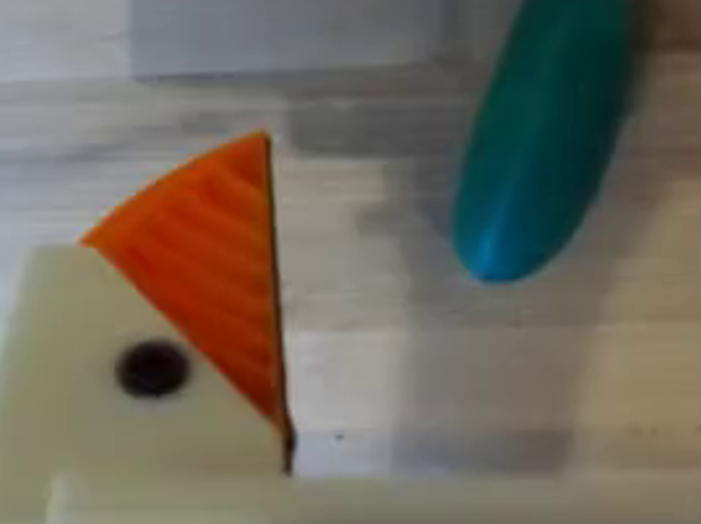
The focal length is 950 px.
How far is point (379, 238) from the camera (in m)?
0.27
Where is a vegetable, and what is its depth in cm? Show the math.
Position in the image: (548, 113)
Edges: (484, 96), (617, 140)
Apparent size = √((617 - 484)² + (140 - 96)²) = 140 px
True size ≈ 3.2 cm
Depth = focal length × true size / apparent size = 950 × 3.2 / 140 = 21.7 cm
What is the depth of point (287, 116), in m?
0.25
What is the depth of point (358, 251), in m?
0.27
